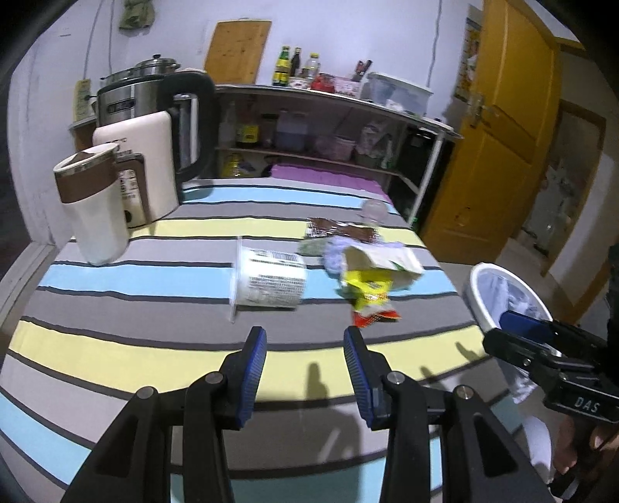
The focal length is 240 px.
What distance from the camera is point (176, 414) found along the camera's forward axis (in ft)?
0.198

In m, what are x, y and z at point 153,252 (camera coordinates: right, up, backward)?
(-0.192, 0.021, -0.251)

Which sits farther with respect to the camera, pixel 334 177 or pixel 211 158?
pixel 334 177

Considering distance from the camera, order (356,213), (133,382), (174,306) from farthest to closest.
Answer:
(356,213), (174,306), (133,382)

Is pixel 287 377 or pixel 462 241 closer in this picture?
pixel 287 377

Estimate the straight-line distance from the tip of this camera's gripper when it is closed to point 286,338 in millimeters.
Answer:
76

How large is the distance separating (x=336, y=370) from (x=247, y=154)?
128.9 cm

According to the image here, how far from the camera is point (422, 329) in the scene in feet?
0.754

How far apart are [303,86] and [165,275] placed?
1034 millimetres

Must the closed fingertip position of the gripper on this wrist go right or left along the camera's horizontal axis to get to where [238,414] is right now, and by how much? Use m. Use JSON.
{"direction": "left", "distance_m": 0.022}

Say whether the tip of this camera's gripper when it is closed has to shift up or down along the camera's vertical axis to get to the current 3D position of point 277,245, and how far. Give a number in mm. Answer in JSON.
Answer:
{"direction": "up", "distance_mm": 65}

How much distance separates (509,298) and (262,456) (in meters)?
0.502

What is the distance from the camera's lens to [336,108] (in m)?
1.078

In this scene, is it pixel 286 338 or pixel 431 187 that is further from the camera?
pixel 431 187

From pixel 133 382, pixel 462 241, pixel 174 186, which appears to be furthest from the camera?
pixel 462 241

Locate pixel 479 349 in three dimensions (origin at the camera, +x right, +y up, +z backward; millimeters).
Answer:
(204, -95, -216)

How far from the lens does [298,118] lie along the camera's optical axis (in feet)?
3.463

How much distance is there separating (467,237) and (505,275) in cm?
109.0

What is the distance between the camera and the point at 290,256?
21.0cm

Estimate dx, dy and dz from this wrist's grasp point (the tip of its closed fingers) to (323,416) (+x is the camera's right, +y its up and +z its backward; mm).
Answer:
(12, -74, -21)

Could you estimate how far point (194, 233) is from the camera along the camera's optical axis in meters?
0.292

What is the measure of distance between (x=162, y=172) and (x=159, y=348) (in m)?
0.253

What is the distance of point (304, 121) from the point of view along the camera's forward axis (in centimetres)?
106.4

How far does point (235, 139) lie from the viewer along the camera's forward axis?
111.9cm

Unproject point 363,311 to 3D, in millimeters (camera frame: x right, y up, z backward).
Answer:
(53, -40, -217)

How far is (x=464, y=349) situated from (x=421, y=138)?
1.320m

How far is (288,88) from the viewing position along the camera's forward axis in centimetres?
68.9
